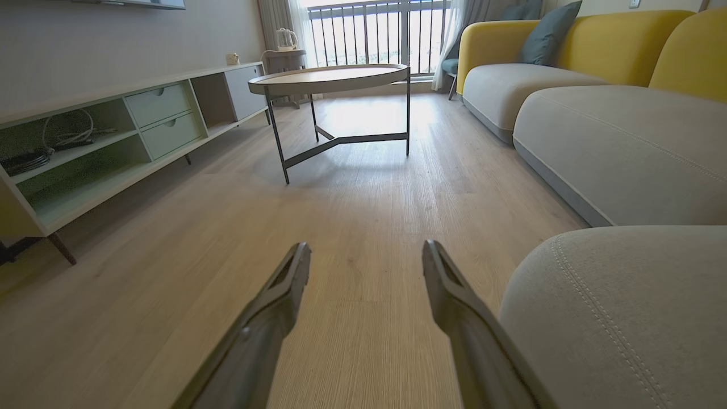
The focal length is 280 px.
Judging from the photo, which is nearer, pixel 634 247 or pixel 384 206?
pixel 634 247

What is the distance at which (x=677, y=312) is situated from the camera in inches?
9.37

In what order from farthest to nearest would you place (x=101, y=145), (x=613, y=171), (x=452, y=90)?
(x=452, y=90), (x=101, y=145), (x=613, y=171)

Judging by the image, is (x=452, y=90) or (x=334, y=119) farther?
(x=452, y=90)

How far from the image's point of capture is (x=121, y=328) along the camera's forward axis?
2.376 feet

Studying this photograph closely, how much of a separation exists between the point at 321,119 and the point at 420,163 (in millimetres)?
1266

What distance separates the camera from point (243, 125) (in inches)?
100.03

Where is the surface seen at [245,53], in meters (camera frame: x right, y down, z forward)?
(-1.103, -1.397, 2.590)

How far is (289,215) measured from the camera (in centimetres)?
114.0

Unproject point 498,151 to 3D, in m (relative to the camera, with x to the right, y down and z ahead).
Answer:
(0.726, -0.278, 1.505)

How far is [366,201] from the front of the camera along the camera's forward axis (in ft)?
3.846

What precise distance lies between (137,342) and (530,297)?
0.882 meters

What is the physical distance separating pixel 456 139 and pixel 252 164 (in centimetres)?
125.3

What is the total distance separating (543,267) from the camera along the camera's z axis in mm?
367

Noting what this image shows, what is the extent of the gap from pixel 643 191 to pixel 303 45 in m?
3.216

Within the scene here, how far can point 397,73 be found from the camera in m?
1.240

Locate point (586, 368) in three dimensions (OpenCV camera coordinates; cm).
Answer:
(21.1, 15.7, 25.7)

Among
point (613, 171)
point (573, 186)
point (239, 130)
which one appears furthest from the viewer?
point (239, 130)

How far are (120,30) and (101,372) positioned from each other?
1.645m

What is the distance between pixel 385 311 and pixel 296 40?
3.047m

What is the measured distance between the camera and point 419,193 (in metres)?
1.191

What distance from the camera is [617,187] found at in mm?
718

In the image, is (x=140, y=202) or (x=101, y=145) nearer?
(x=101, y=145)
